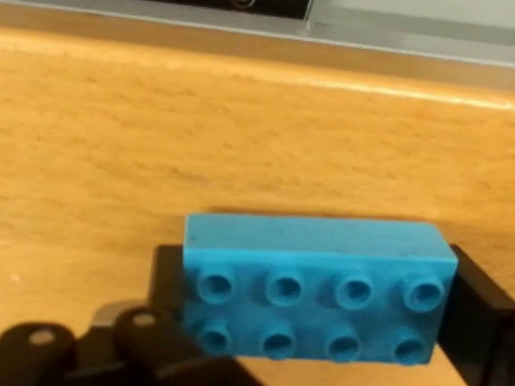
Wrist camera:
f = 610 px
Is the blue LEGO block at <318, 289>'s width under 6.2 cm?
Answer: yes
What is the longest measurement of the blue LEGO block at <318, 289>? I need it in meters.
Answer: 0.064 m
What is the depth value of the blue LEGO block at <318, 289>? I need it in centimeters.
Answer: 14.7 cm
